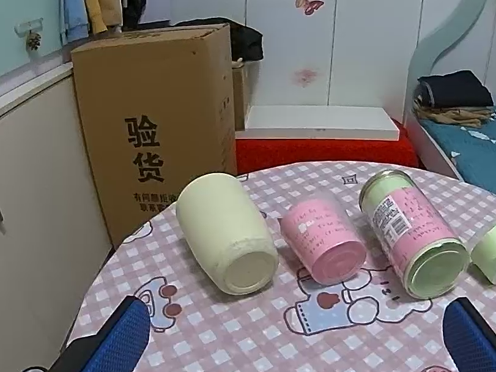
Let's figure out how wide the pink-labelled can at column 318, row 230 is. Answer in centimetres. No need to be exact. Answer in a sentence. A grasp on the pink-labelled can at column 318, row 230 requires a jaw opening of about 6 centimetres.
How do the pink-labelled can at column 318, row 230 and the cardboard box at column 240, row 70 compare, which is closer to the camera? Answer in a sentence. Looking at the pink-labelled can at column 318, row 230 and the cardboard box at column 240, row 70, the camera sits closer to the pink-labelled can.
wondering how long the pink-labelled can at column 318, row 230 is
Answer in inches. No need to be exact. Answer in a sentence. A ruler laid along the pink-labelled can at column 318, row 230 would read about 3 inches.
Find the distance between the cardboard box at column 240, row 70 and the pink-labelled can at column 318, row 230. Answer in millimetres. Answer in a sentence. The straight-line distance between the cardboard box at column 240, row 70 and the pink-labelled can at column 318, row 230 is 1168 millimetres.
